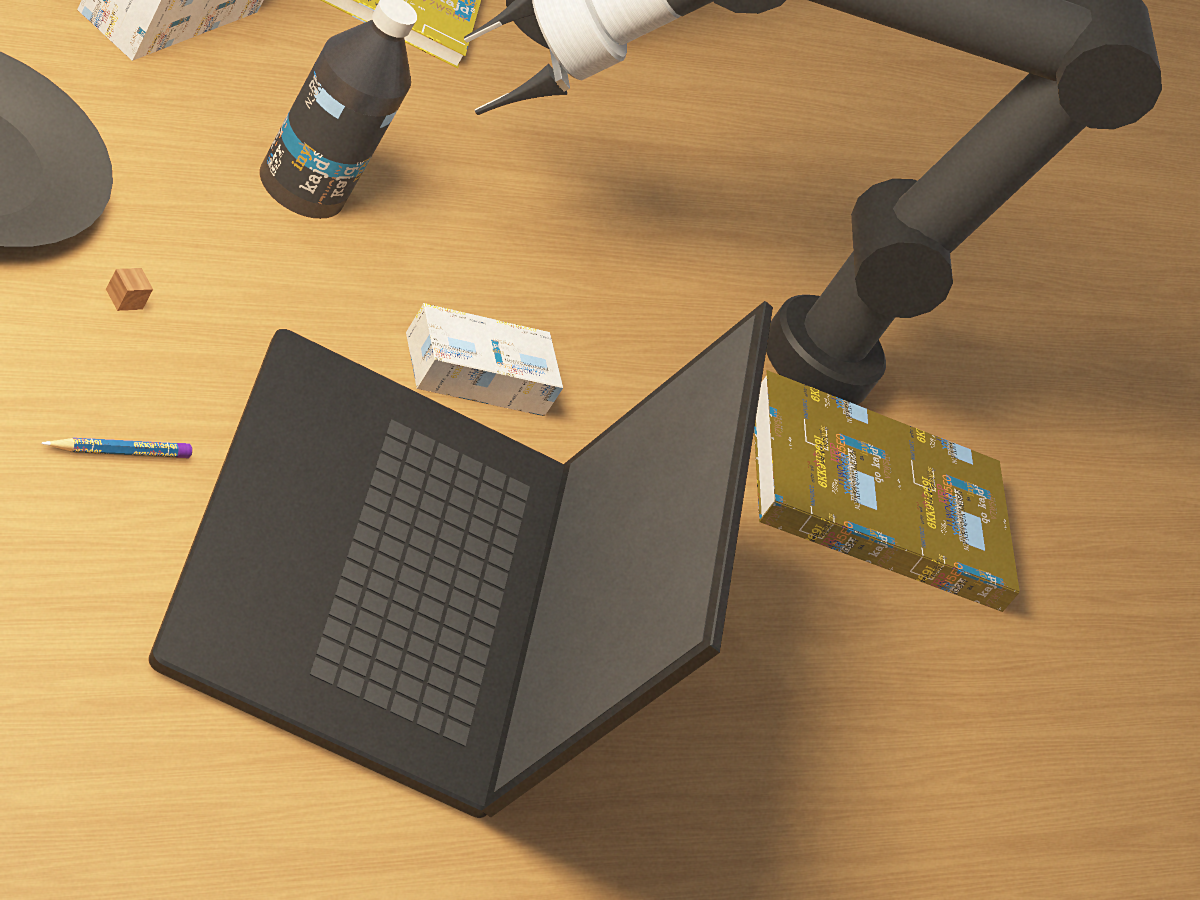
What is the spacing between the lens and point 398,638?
1.818 meters

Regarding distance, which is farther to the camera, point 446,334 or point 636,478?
point 446,334

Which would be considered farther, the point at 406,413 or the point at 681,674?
the point at 406,413

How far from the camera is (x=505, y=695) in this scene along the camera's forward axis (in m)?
1.830

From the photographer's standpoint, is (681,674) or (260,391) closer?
(681,674)

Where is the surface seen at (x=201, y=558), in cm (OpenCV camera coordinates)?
(-25.7, 7.0, 178.4)

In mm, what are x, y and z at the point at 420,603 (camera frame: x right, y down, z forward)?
(-120, 103, 1851)

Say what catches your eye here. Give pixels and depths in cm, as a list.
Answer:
- cube [129, 289]: 191.2 cm
- book [883, 492]: 215.8 cm

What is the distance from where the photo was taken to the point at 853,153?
2.532 m

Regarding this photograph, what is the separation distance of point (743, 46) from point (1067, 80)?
0.587 m

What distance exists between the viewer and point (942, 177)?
6.985 feet

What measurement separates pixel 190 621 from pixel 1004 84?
130.1cm

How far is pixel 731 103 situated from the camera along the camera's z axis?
8.171 ft

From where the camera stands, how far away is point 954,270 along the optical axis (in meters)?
2.477

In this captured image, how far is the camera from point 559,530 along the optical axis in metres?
1.945

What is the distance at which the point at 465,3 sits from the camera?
2.367m

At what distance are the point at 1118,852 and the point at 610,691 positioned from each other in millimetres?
521

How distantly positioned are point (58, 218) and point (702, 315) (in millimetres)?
559
